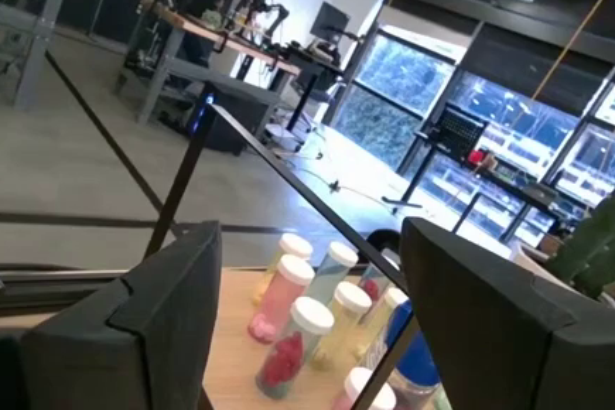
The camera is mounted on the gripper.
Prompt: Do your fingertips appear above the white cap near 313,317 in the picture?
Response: Yes

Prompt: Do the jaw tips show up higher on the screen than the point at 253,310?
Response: Yes

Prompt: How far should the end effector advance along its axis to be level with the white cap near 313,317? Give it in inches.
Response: Approx. 5.1 in

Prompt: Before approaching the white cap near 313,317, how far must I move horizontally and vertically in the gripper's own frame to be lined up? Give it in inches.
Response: Right: 0.6 in, then down: 5.0 in

